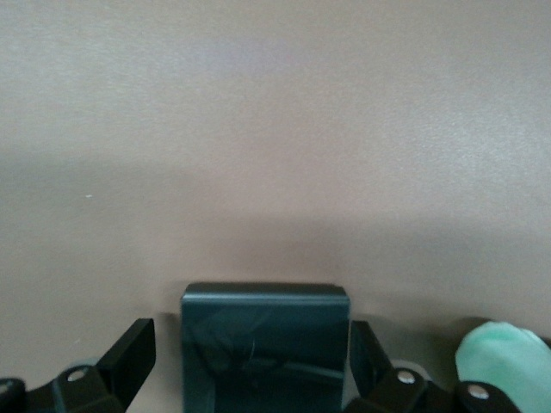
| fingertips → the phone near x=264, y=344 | 1.8 centimeters |
